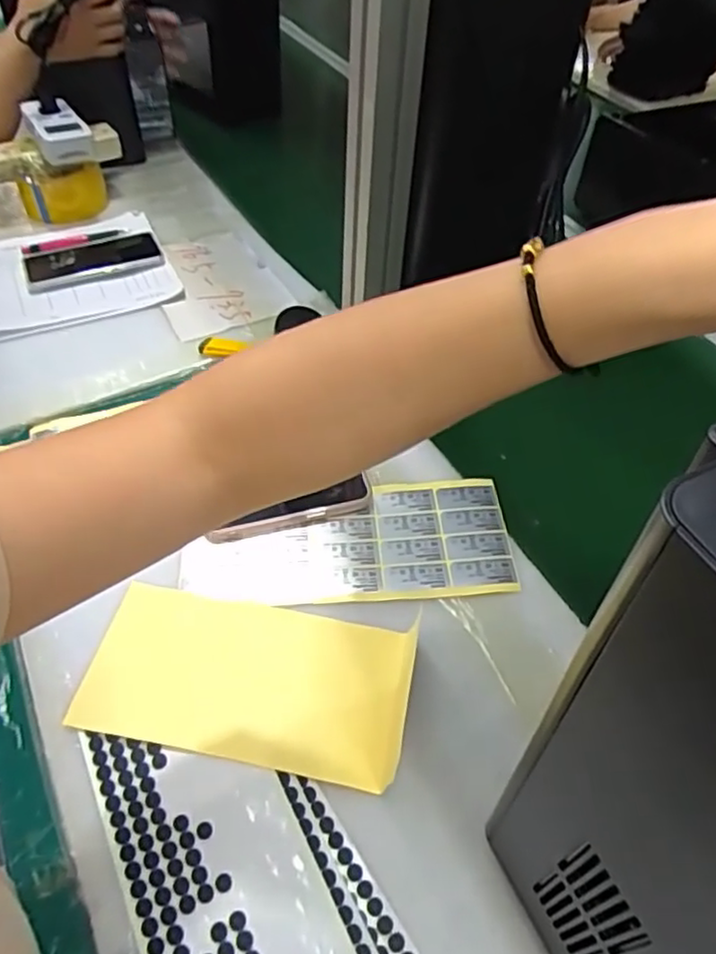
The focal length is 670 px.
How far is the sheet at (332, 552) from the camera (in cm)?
57.5
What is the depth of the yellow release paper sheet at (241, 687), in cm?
49.4
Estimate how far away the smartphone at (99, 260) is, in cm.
84.6
